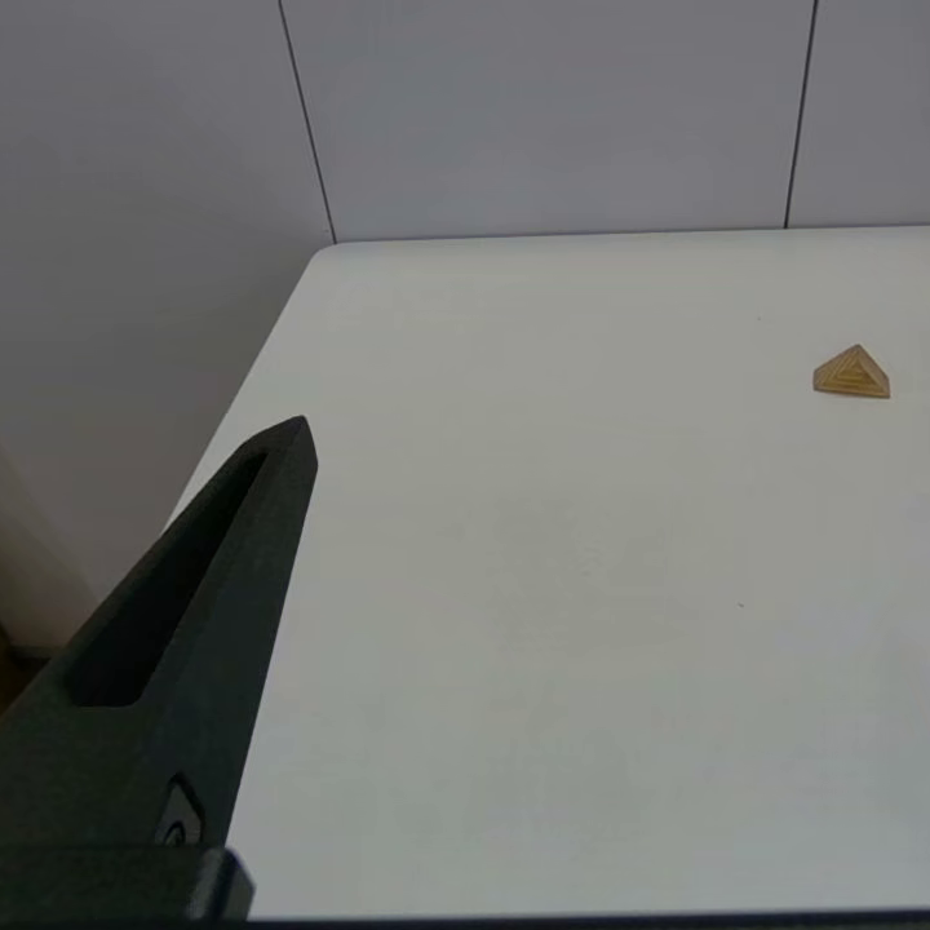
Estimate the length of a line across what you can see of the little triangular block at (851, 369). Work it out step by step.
Actual span ≈ 4.0 cm
Opposite edges: (820, 366), (883, 372)
Apparent span = sqrt((883 - 820)^2 + (372 - 366)^2) = 63 px
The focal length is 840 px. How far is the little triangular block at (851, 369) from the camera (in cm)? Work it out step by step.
Depth = focal length * actual span / apparent span = 840 * 4.0 / 63 = 53.3 cm
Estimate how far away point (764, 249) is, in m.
0.699
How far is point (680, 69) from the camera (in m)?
0.633
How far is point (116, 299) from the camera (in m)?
0.777
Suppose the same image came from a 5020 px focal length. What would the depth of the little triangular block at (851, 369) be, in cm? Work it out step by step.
Depth = focal length * actual span / apparent span = 5020 * 4.0 / 63 = 318.7 cm
